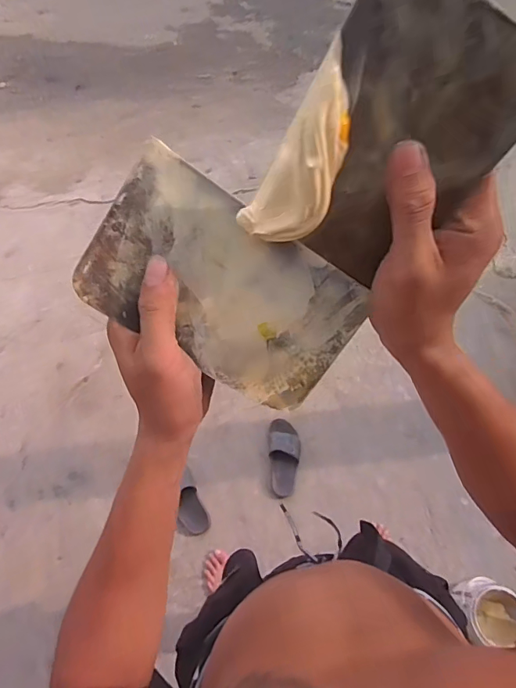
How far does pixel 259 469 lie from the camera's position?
1465mm

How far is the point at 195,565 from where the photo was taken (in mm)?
1367

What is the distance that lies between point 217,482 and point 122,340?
1.253 metres

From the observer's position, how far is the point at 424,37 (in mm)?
198

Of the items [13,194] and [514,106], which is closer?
[514,106]

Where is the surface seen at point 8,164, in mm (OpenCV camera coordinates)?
(-1241, -891, 2240)

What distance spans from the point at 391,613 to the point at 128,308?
1.051ft

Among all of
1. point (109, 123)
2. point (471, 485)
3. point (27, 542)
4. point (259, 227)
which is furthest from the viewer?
point (109, 123)

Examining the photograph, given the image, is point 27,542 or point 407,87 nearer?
point 407,87

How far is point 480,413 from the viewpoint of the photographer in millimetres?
316

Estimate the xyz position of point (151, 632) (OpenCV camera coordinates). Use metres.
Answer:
(-0.087, 0.234, 0.366)

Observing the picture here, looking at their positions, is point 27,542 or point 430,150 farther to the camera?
point 27,542

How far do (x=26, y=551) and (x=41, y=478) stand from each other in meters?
0.209

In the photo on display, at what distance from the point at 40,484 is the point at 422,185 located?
1484 mm

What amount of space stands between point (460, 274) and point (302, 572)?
348 millimetres

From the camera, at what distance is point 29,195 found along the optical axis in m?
2.084

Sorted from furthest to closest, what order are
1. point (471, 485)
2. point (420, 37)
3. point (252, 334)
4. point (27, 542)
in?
point (27, 542)
point (471, 485)
point (252, 334)
point (420, 37)

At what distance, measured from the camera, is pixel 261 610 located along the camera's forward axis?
43.2cm

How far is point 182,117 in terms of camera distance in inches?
100.31

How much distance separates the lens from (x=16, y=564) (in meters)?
1.339

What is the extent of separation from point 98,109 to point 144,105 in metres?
0.245

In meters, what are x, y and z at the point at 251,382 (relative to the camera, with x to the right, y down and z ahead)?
(-0.005, 0.026, 0.308)

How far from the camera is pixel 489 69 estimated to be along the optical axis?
0.199 meters
